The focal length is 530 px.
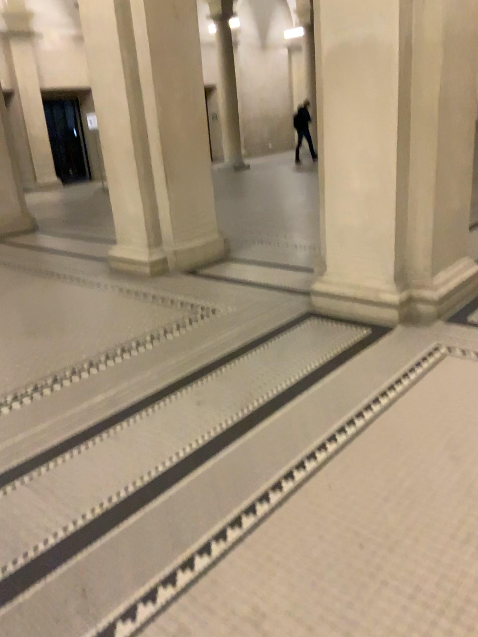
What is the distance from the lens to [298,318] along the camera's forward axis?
13.3ft

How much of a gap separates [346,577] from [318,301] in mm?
2576

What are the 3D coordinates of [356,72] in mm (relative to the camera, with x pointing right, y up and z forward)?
(740, 1500, 3330)

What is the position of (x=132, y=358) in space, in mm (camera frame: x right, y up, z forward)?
(-714, -315, 3580)

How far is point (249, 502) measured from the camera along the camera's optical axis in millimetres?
2098

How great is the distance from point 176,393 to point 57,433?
68 cm

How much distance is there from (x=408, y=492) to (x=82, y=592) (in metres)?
1.24

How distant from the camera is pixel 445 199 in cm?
352

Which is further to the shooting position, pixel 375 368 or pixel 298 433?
pixel 375 368

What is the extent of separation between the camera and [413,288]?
3.57 metres

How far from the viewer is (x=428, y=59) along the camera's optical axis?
3246 millimetres

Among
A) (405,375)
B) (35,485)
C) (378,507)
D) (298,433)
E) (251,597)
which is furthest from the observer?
(405,375)

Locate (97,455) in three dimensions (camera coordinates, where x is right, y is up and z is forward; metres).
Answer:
(-0.66, -0.68, 2.50)

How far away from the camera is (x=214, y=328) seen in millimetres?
3986

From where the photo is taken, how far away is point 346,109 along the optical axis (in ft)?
11.3

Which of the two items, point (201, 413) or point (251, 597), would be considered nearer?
point (251, 597)

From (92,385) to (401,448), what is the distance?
1833 mm

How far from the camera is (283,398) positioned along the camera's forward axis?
289cm

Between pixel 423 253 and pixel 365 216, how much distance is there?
452 millimetres

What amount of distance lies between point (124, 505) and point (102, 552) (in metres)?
0.26

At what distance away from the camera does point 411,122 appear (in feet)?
11.0

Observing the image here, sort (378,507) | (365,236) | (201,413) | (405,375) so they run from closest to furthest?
1. (378,507)
2. (201,413)
3. (405,375)
4. (365,236)

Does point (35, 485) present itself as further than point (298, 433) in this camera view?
No
